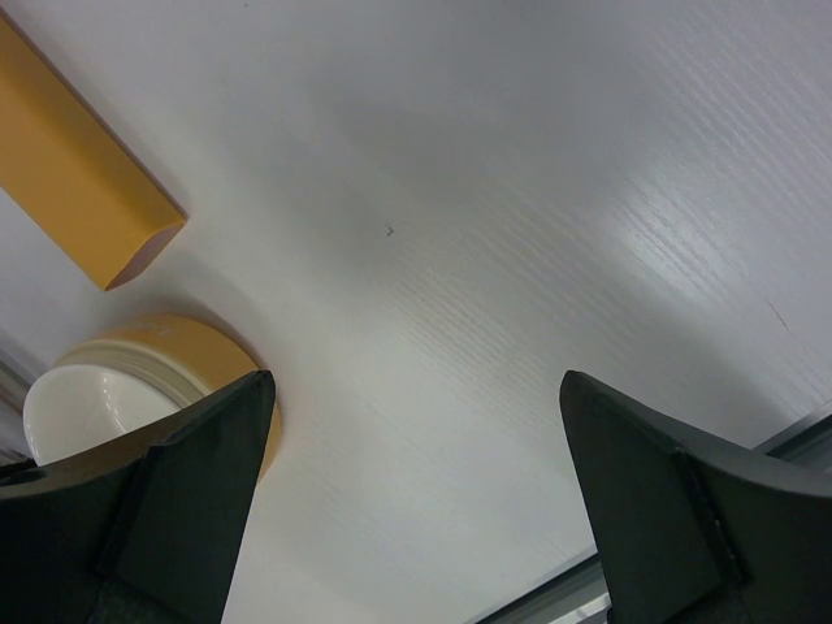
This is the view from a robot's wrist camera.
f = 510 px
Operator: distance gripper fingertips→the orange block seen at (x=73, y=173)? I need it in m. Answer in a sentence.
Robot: The fingertips are 0.183 m from the orange block seen at (x=73, y=173).
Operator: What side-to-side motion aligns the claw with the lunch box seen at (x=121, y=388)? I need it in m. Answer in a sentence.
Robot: That's 0.144 m to the left.
